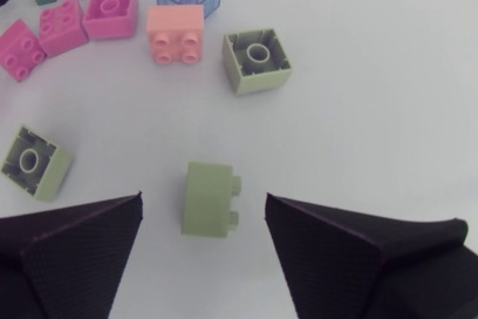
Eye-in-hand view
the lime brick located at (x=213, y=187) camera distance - 4.4 inches
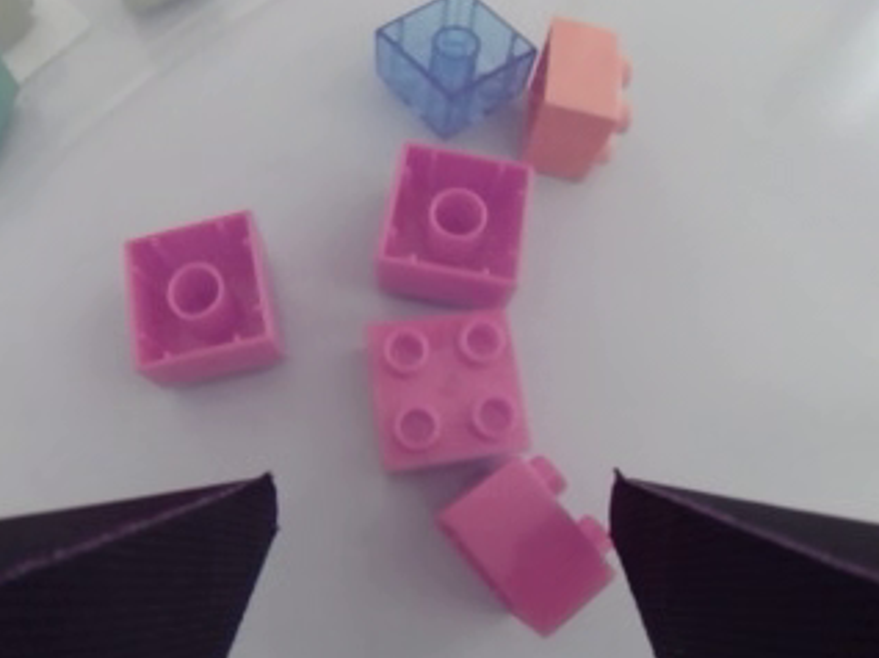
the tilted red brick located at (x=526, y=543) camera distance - 4.4 inches
